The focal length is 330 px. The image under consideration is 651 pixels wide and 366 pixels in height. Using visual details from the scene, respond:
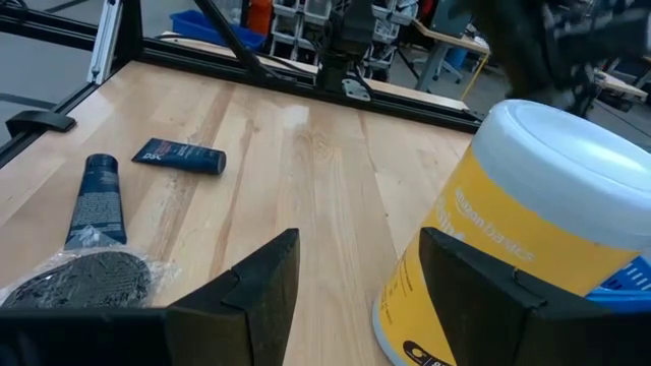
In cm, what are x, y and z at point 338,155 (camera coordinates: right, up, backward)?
(1.7, 4.5, -51.0)

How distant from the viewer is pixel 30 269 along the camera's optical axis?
26.0cm

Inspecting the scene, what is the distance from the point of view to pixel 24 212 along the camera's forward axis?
0.30m

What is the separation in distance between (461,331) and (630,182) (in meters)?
0.14

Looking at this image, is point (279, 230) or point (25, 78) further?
point (25, 78)

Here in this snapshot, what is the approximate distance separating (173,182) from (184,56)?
1.110ft

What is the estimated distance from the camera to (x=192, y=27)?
7.002ft

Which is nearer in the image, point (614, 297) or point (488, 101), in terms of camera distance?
point (614, 297)

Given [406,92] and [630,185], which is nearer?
[630,185]

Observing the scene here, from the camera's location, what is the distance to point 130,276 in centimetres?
26.7

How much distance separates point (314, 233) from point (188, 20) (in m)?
2.37

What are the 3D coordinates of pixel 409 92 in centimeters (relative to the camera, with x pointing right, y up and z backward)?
(19.5, 22.0, -78.4)

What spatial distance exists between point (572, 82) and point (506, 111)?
17.2 centimetres

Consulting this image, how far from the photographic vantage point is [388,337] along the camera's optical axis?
273 millimetres

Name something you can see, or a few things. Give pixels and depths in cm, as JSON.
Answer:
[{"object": "pale lid", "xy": [570, 163], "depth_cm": 15.4}]

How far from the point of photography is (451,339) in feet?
0.28

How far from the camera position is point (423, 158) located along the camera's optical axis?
0.57 metres

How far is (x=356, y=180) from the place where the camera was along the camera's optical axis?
0.47 metres
